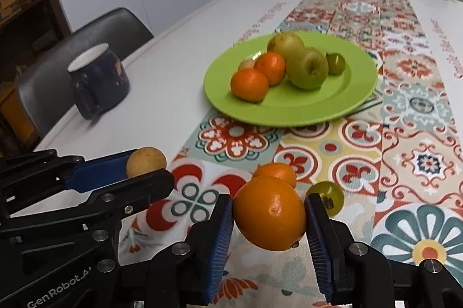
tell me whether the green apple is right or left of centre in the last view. right
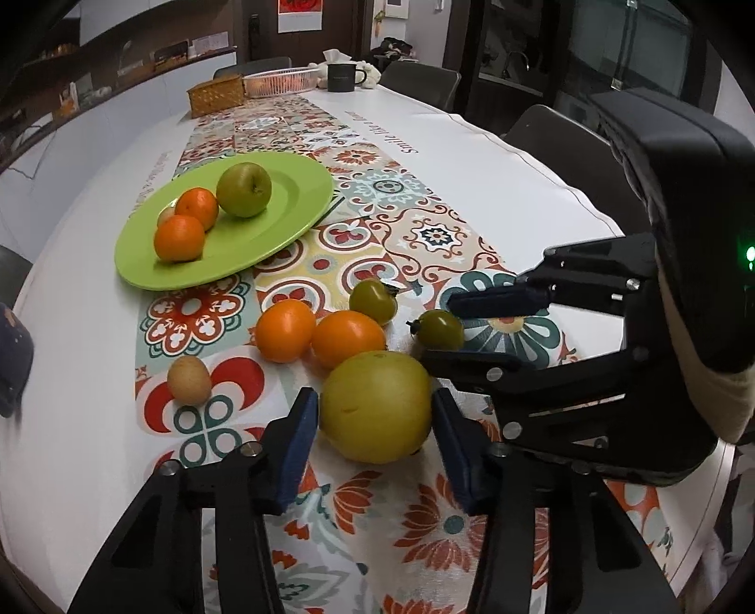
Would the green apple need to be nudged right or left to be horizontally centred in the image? right
